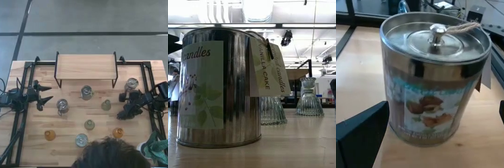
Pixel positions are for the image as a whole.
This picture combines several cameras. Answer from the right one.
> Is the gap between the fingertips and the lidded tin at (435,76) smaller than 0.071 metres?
Yep
